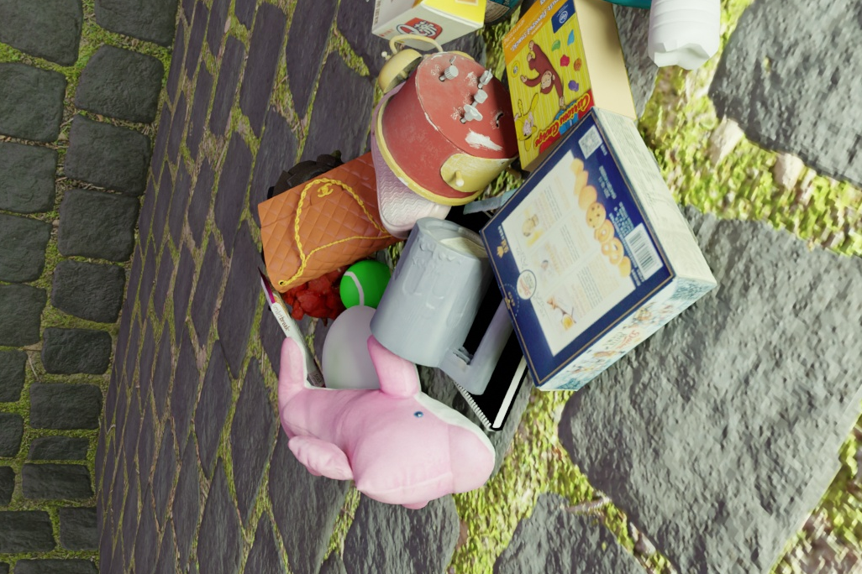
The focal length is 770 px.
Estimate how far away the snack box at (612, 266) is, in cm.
53.9
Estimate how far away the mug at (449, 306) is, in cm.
65.2
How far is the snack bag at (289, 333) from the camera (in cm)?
94.1
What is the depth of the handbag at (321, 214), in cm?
83.8
